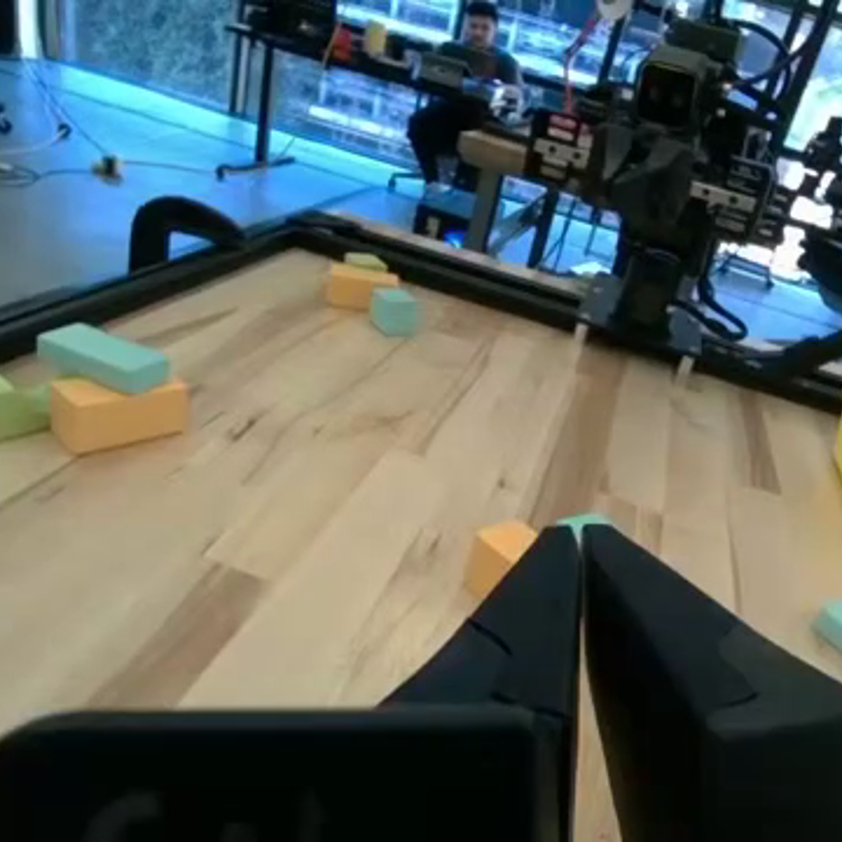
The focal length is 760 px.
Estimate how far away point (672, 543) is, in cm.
45.5
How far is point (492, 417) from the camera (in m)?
0.547
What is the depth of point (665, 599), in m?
0.080
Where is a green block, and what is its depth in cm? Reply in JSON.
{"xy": [3, 410], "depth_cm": 37.6}
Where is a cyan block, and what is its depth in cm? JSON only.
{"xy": [394, 305], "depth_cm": 61.3}
